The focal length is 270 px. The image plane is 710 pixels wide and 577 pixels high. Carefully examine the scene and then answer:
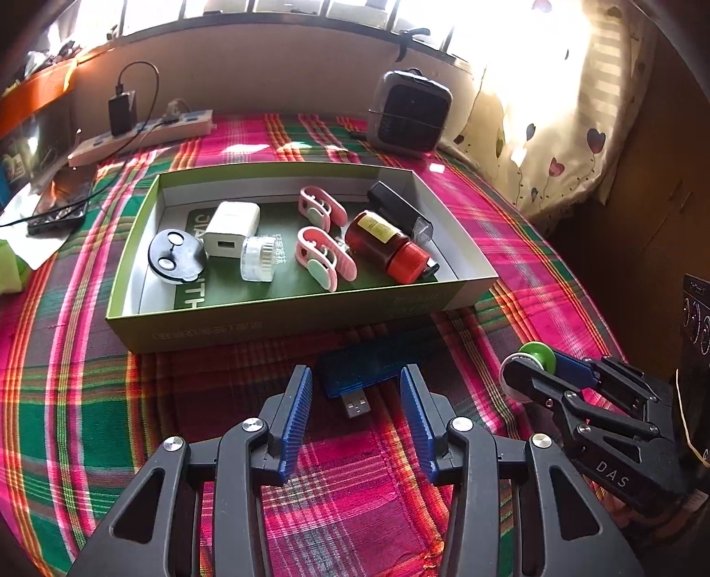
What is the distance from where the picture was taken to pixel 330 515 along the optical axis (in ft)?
0.32

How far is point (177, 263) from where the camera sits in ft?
0.45

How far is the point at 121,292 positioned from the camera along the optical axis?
0.345ft

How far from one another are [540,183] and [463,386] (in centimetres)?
57.9

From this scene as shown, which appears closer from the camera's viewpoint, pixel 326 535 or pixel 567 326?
pixel 326 535

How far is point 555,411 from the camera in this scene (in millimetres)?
106

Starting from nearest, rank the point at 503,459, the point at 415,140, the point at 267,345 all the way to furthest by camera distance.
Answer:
the point at 503,459 < the point at 267,345 < the point at 415,140

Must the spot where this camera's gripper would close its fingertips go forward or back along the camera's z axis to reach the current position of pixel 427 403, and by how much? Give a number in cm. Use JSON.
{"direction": "back", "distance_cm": 4.1}

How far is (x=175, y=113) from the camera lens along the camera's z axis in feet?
0.91

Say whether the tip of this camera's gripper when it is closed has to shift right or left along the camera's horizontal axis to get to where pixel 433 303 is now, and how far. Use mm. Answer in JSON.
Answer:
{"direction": "right", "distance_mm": 52}

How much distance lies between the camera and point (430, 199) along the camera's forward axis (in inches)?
9.21

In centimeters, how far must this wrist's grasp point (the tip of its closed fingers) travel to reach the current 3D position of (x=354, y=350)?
1.2

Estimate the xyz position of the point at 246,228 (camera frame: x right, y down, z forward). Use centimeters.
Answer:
(-7.0, -4.8, 16.4)

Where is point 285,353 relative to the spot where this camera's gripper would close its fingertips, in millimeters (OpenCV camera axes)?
(-37, -7, 13)

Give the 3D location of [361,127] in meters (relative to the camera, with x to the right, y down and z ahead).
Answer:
(0.015, -0.328, 0.440)

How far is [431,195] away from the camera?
9.08 inches

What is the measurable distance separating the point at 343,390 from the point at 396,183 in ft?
0.70

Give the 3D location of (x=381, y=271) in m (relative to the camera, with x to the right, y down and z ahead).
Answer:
(0.020, -0.021, 0.196)

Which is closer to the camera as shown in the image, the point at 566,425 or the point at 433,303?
the point at 566,425

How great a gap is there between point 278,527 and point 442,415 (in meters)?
0.09

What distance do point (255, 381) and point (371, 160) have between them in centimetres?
31.5

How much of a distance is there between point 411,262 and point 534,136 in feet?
1.84

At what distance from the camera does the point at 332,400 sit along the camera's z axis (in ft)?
0.44

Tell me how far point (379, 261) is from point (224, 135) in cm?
32.3

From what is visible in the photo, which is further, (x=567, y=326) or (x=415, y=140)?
(x=415, y=140)

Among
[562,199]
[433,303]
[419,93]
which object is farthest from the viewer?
[562,199]

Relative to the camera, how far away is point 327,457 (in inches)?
4.52
